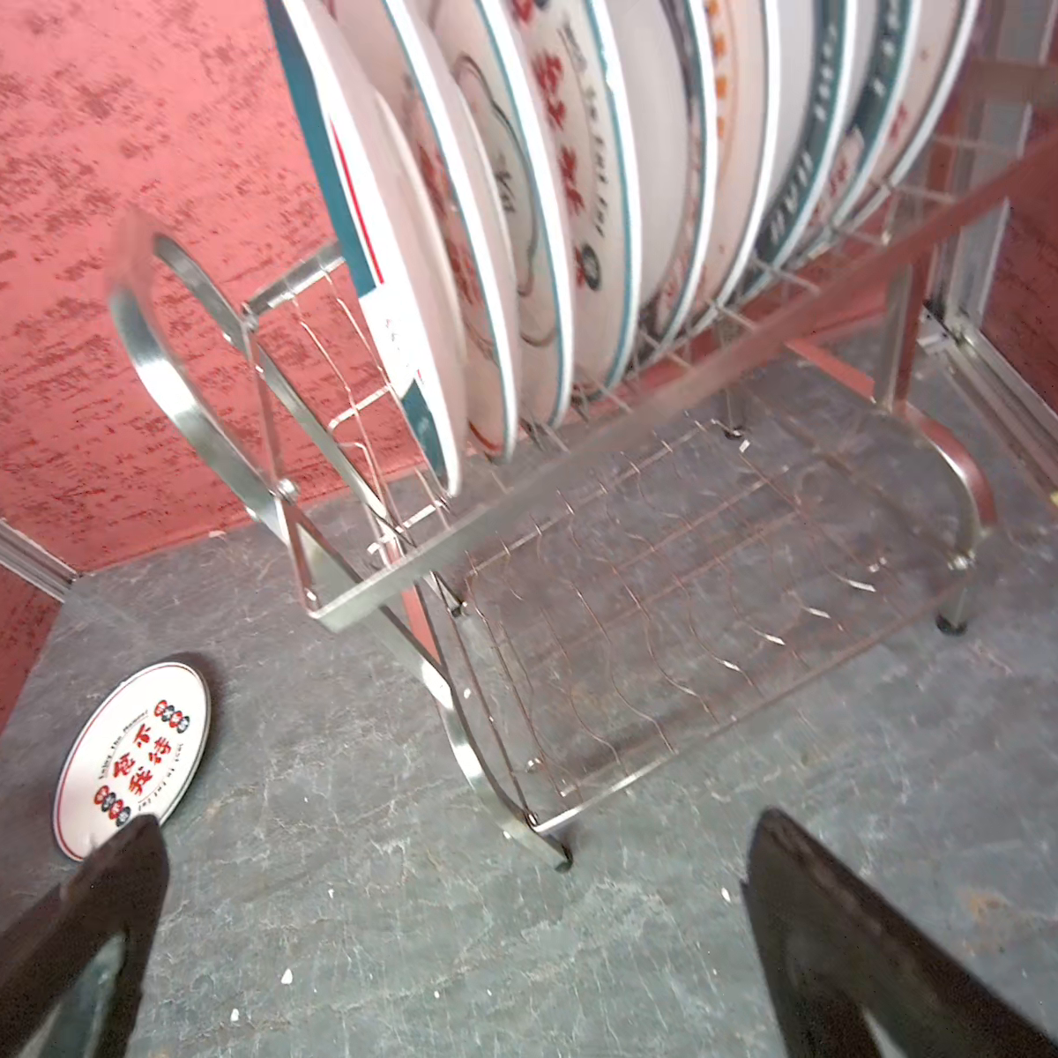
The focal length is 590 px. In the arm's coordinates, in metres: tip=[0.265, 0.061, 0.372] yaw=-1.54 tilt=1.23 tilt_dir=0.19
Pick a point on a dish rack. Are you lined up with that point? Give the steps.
Dish rack: pixel (389, 580)
Spot straight below the gripper: (711, 1029)
Gap right in the image ~ -0.038 m
Gap up in the image ~ 0.088 m
Image right, in the arm's axes = (cos(yaw), sin(yaw)) = (cos(-1.54), sin(-1.54)) = (0.031, -1.000)
Image up, in the arm's axes = (-sin(yaw), cos(yaw)) = (1.000, 0.031)
Move = gap right * image right + gap up * image up = -0.038 * (0.031, -1.000) + 0.088 * (1.000, 0.031) = (0.087, 0.041) m
Target = tip + move = (0.265, 0.061) + (0.087, 0.041) = (0.352, 0.102) m
Distance to move = sqrt(0.087**2 + 0.041**2) = 0.096 m
Lined up (within 0.02 m)? 0.096 >= 0.02, so no
